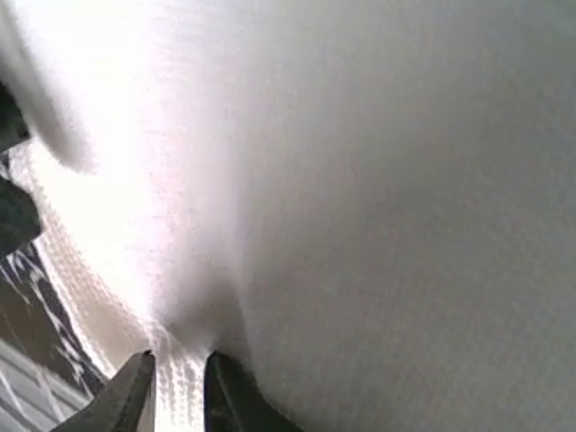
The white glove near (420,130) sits 9.9 cm from the camera.
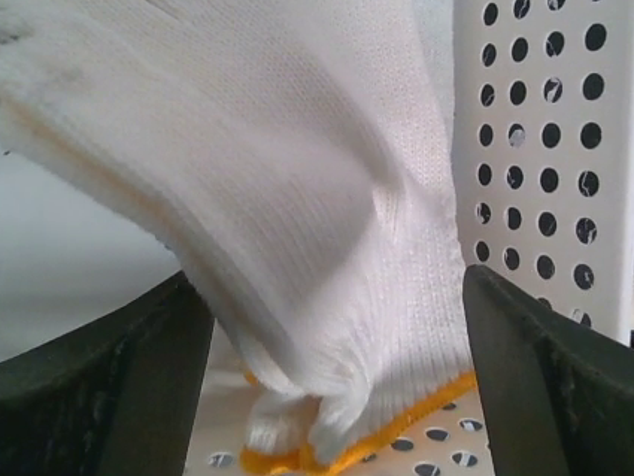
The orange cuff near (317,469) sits 17.7 cm from the camera.
